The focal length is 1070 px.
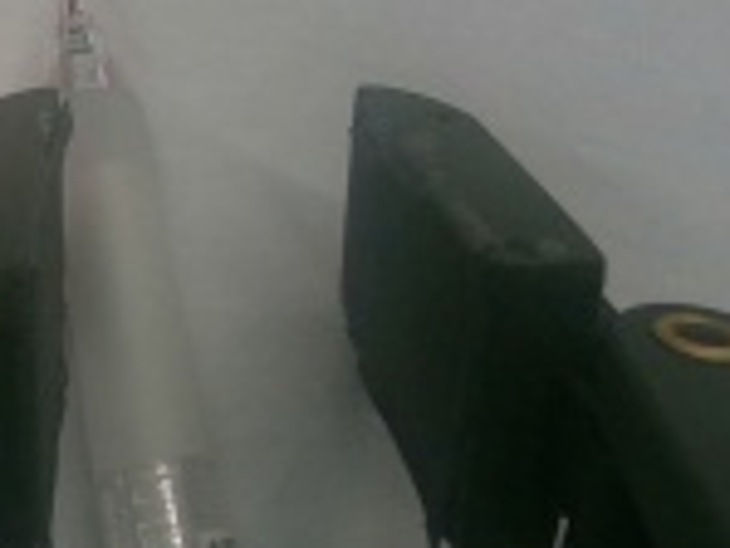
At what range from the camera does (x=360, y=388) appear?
112 millimetres

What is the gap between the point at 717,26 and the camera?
13.3 cm

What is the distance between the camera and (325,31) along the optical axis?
0.407 ft

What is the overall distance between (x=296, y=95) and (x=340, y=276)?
0.078 feet

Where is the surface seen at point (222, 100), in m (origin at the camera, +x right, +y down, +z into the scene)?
(-0.016, -0.020, 0.119)

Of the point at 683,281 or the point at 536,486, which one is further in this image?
the point at 683,281

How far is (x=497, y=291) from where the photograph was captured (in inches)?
2.94

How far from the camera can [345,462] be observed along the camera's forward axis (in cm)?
11.0

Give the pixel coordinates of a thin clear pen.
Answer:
(149, 408)

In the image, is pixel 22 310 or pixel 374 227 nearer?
pixel 22 310

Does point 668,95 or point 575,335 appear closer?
point 575,335

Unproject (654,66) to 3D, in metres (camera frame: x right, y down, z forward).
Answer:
(0.032, -0.024, 0.130)

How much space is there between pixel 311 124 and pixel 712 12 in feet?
0.164

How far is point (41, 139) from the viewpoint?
0.086 meters

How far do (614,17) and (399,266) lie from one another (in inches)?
2.34

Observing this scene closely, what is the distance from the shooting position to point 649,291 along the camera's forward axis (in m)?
0.121

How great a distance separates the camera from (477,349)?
0.250 feet

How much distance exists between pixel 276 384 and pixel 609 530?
4.4 cm
